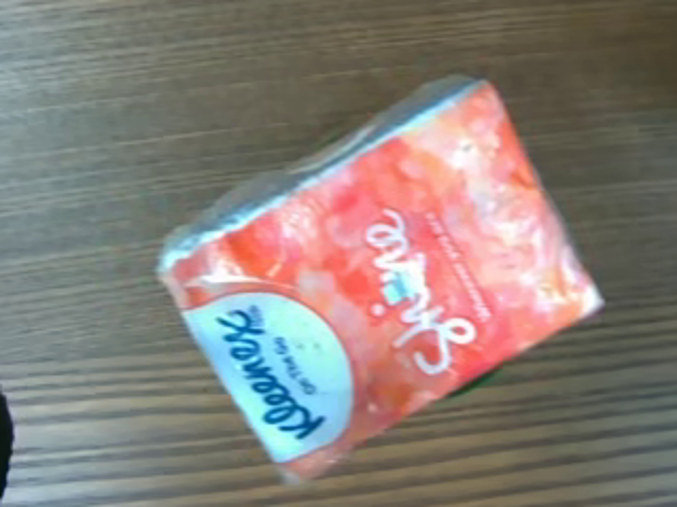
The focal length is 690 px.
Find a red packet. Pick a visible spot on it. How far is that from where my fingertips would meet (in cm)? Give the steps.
Where the fingertips would meet: pixel (361, 410), depth ≈ 9.5 cm
Red packet: pixel (374, 272), depth ≈ 12.7 cm
Ahead = object depth - fingertip depth = 12.7 - 9.5 = 3.2 cm
Right of the fingertips ≈ 0.2 cm
Down from the fingertips ≈ -1.4 cm
Total distance = √(ahead² + right² + down²) = √(3.2² + 0.2² + (-1.4)²) = 3.5 cm
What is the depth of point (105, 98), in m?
0.231
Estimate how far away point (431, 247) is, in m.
0.127
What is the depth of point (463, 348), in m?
0.132
